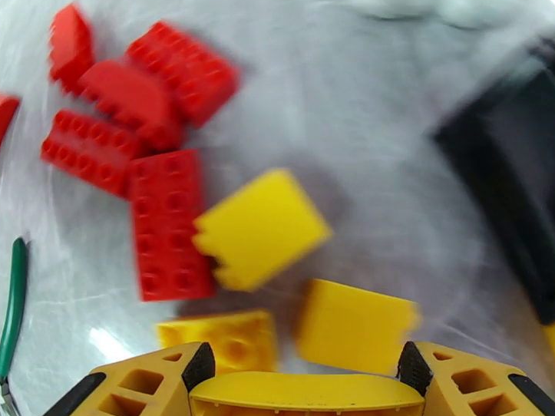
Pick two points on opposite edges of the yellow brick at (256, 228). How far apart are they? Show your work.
Actual span ≈ 3.3 cm
Edges: (233, 195), (283, 268)
Span in pixels = sqrt((283 - 233)^2 + (268 - 195)^2) = 88 px
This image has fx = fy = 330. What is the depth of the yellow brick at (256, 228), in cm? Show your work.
Depth = focal length * actual span / span in pixels = 330 * 3.3 / 88 = 12.4 cm
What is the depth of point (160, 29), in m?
0.144
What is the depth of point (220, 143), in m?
0.156
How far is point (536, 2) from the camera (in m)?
0.215
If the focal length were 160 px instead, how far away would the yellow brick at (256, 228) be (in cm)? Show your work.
Depth = focal length * actual span / span in pixels = 160 * 3.3 / 88 = 6.0 cm
